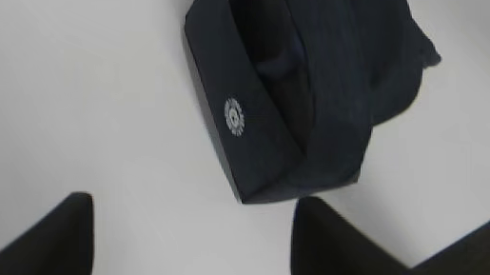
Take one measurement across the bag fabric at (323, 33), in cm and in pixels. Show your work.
Physical size ≈ 19.9 cm
Edge pixels: (200, 74), (407, 6)
Size in the image = √((407 - 200)² + (74 - 6)²) = 218 px
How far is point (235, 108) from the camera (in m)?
0.422
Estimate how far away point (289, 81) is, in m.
0.344
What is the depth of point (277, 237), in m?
0.437
